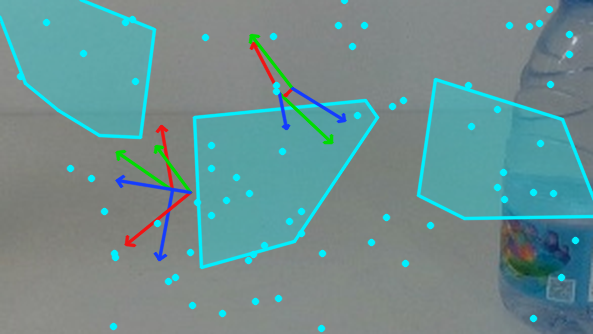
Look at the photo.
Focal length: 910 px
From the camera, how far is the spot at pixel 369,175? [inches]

about 21.9 inches

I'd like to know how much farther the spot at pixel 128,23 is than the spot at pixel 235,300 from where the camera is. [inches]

about 7.3 inches

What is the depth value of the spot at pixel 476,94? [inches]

about 24.4 inches

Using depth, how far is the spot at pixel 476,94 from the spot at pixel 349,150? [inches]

about 4.0 inches

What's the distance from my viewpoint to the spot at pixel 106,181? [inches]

about 22.3 inches

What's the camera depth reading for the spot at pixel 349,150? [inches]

about 23.2 inches

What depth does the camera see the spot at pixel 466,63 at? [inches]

about 24.0 inches

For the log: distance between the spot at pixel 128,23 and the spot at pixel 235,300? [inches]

about 10.0 inches

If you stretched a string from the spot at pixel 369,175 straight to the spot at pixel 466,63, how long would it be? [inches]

about 4.5 inches

